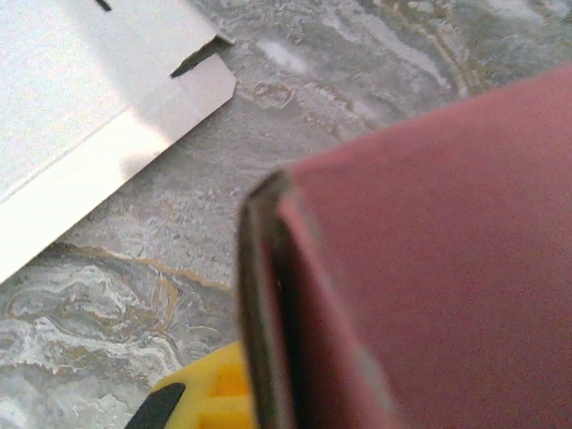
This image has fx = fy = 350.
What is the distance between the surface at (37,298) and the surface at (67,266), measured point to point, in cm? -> 1.9 cm
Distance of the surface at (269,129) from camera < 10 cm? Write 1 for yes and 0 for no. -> 0
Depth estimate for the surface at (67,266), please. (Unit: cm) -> 17.2 cm
